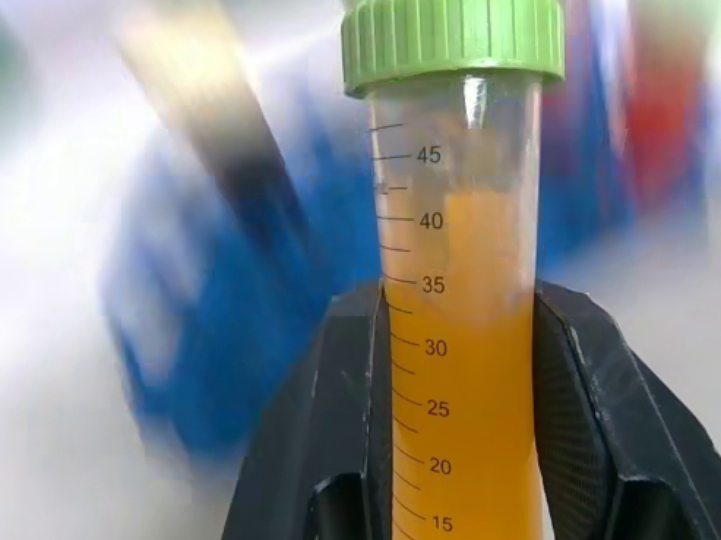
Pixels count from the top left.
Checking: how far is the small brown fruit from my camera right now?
I can't see the small brown fruit here.
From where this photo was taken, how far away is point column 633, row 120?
Roughly 21.8 cm from the viewpoint.
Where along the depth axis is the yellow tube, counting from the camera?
Roughly 8.5 cm.
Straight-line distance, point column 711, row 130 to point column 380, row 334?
Somewhere around 21.6 cm.
